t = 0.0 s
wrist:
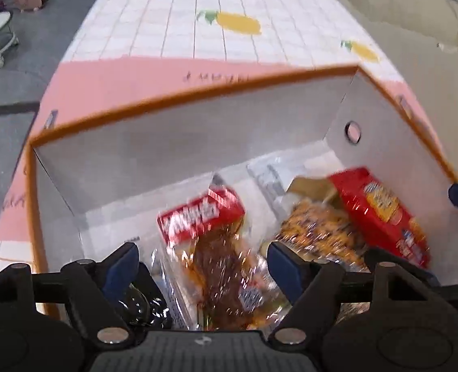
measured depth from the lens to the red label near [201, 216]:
0.231 metres.
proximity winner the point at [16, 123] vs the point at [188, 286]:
The point at [188, 286].
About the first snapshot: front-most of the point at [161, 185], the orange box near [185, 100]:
The orange box near [185, 100].
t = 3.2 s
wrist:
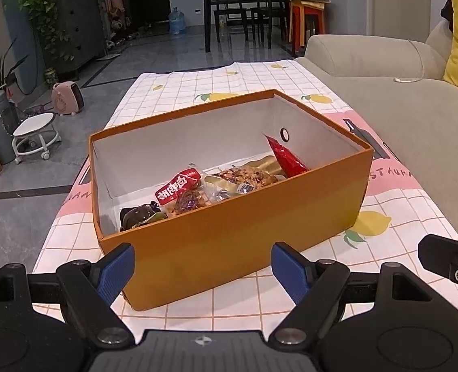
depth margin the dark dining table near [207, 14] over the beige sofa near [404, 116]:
2.264 metres.
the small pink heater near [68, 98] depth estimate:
1.769 metres.
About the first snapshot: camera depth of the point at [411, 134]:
0.228 metres.
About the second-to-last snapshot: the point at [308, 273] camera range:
0.107 metres.
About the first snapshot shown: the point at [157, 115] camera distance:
0.204 metres.
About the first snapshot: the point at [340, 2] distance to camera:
0.680 metres.
